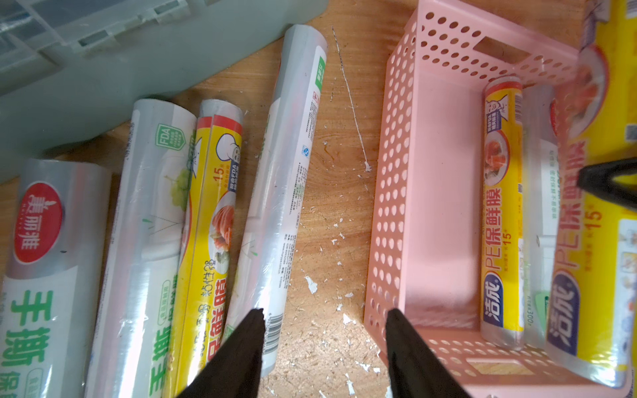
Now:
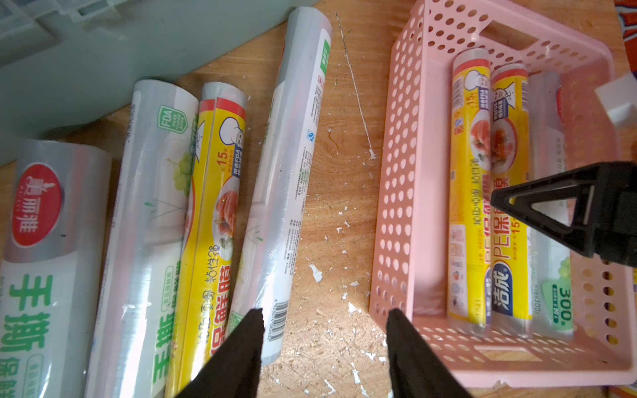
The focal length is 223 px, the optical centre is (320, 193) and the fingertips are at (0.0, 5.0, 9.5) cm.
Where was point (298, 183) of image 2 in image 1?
[293, 198]
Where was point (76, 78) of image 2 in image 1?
[77, 100]
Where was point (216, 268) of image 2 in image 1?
[211, 282]
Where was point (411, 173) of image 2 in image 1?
[404, 189]
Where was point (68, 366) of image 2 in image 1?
[67, 379]
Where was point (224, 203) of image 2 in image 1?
[220, 218]
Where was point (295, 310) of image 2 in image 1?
[290, 322]
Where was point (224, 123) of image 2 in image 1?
[220, 140]
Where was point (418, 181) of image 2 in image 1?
[409, 197]
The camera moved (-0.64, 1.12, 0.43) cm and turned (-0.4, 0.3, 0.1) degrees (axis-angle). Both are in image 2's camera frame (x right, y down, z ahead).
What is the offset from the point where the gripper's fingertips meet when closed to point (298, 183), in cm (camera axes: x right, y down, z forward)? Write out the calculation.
Same point in image 1: (293, 198)
Lens distortion: small
With the camera's turn undone = (293, 198) rotated by (0.4, -0.3, -0.1) degrees = (292, 196)
Shift in y = 196 - 183 = 13 px
Pixels from centre = 196 - 193 = 3 px
Depth = (focal length * move down - pixels from centre * move ahead) / shift = (223 * 1.12 - 3 * 0.43) / 13 = (249.76 - 1.29) / 13 = 248.47 / 13 = 19.1 cm
Right of the camera = (x - centre x) * depth / focal length = (298 - 320) * 19.1 / 223 = -1.9 cm
Down from the camera = (y - centre y) * depth / focal length = (183 - 193) * 19.1 / 223 = -0.9 cm
Offset = (right, down, depth) - fingertips = (-1.9, -0.9, 19.1) - (0.0, 5.0, 9.5) = (-1.9, -5.9, 9.6) cm
Between the fingers? no
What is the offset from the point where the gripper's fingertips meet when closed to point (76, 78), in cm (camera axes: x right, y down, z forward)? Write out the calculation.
Same point in image 1: (77, 100)
Lens distortion: small
With the camera's turn undone = (77, 100) rotated by (0.4, -0.3, -0.1) degrees = (74, 98)
Shift in y = 98 - 78 = 20 px
Pixels from centre = 98 - 193 = -95 px
Depth = (focal length * move down - pixels from centre * move ahead) / shift = (223 * 1.12 - (-95) * 0.43) / 20 = (249.76 - (-40.85)) / 20 = 290.61 / 20 = 14.5 cm
Right of the camera ~ -16.0 cm
Down from the camera ~ -7.1 cm
Offset = (right, down, depth) - fingertips = (-16.0, -7.1, 14.5) - (0.0, 5.0, 9.5) = (-16.0, -12.1, 5.0) cm
Between the fingers? no
